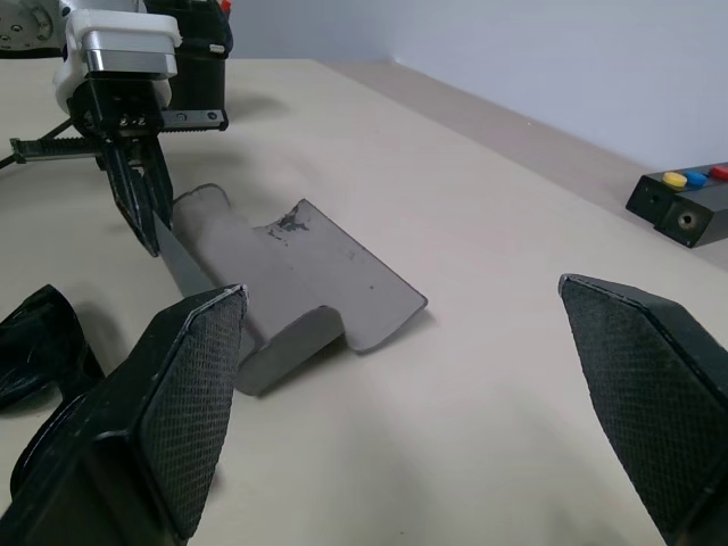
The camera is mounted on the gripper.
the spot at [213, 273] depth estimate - 0.26 metres
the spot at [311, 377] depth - 0.23 metres
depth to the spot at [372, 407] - 0.22 metres
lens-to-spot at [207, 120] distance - 0.32 metres
